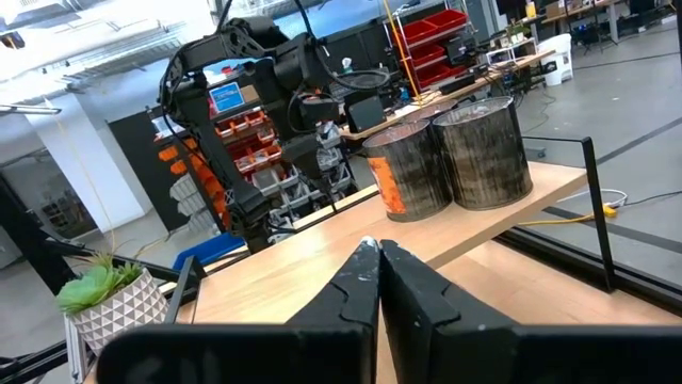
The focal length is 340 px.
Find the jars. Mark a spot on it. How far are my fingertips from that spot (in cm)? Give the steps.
Where the fingertips would meet: pixel (375, 252), depth ~ 10.9 cm
Jars: pixel (448, 157), depth ~ 33.3 cm
Ahead = object depth - fingertip depth = 33.3 - 10.9 = 22.4 cm
Right of the fingertips ~ 9.2 cm
Down from the fingertips ~ -5.4 cm
Total distance = sqrt(ahead**2 + right**2 + down**2) = sqrt(22.4**2 + 9.2**2 + (-5.4)**2) = 24.8 cm
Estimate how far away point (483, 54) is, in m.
2.982
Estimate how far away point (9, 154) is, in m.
4.131
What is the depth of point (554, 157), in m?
2.650
